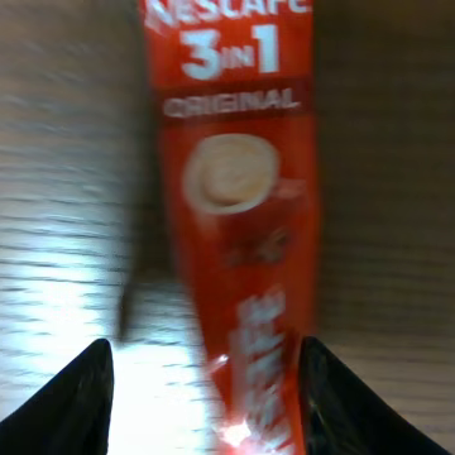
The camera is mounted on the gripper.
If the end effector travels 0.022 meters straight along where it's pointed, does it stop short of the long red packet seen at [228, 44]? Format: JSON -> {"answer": false}
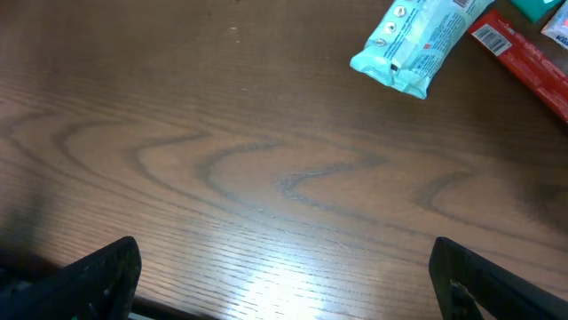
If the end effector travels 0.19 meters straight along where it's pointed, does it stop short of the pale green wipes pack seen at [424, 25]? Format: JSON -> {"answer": true}
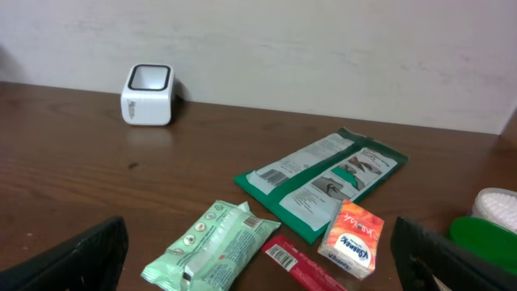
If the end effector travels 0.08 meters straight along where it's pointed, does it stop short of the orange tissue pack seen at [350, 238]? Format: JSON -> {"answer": true}
